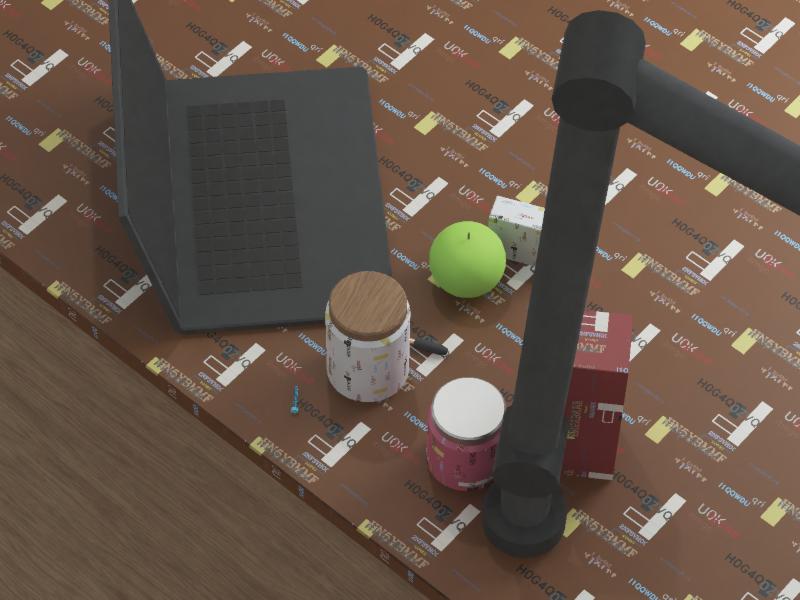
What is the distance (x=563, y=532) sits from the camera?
8.621ft

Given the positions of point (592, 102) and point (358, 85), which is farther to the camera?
point (358, 85)

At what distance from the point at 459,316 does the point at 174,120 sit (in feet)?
1.352

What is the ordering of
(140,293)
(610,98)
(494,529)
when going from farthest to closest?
(140,293)
(494,529)
(610,98)

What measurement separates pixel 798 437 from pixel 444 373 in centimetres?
37.8

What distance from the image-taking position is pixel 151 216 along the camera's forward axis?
8.906ft

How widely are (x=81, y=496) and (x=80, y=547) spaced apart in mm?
81

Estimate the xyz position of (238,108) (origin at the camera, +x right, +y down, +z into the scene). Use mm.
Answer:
(-184, -218, 2936)

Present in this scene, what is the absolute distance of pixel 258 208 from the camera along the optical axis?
285.5cm

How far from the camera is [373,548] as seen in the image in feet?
8.658

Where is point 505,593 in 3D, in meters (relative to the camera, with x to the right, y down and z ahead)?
(0.106, 0.295, 2.596)

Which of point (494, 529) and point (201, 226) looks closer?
point (494, 529)

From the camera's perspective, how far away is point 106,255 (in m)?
2.832

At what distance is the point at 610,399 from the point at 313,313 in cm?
38.5

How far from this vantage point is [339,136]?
2.915m

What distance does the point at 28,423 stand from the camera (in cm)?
363.7

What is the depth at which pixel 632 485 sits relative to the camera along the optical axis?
8.762 feet

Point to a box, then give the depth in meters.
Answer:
(597, 394), 2.545 meters
